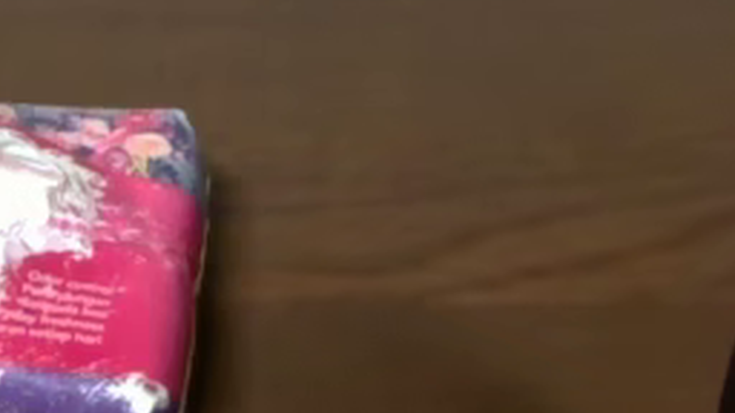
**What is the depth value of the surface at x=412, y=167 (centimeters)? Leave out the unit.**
38.2

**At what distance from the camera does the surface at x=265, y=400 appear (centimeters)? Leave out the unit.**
29.3

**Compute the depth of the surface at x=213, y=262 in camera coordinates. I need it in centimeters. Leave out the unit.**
33.5

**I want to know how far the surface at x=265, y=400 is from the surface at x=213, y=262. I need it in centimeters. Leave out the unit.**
6.2

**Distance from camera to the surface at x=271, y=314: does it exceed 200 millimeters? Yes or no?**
Yes

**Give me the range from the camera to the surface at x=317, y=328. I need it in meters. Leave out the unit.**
0.315

